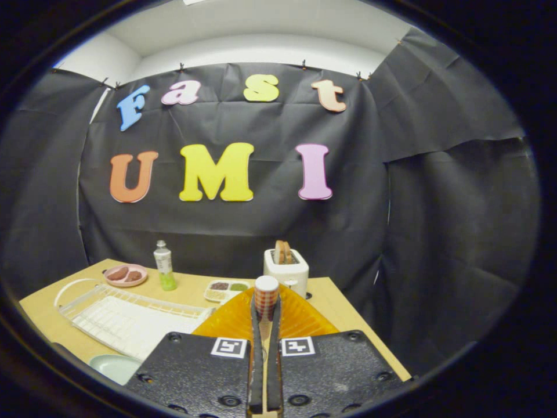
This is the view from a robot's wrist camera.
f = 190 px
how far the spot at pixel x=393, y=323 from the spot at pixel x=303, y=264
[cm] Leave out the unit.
69.5
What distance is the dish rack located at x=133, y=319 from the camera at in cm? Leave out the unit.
29.9
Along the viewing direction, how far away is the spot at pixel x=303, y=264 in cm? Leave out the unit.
52.7
